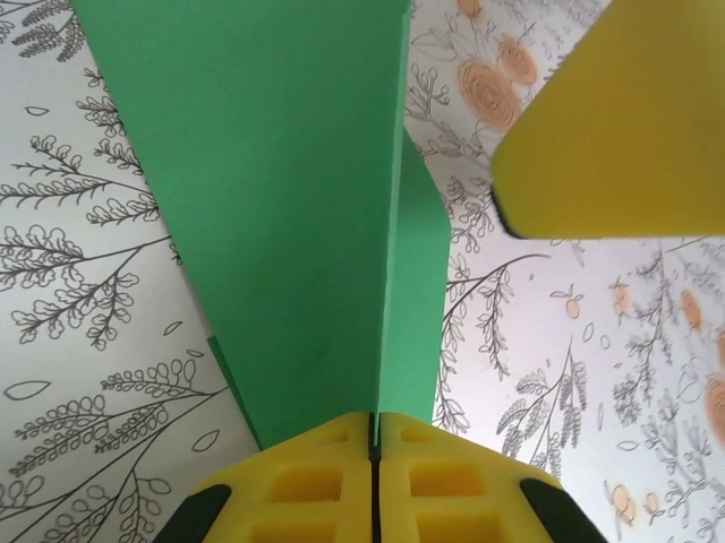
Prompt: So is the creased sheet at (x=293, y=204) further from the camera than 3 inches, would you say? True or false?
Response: True

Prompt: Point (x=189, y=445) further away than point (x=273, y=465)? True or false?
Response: True

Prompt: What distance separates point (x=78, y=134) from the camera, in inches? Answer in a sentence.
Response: Looking through the camera, point (x=78, y=134) is about 4.2 inches away.

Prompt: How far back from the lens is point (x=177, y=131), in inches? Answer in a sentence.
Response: Looking through the camera, point (x=177, y=131) is about 4.5 inches away.

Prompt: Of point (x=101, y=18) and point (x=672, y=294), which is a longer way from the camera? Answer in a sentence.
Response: Comparing point (x=101, y=18) with point (x=672, y=294), the object at greater depth is point (x=672, y=294).

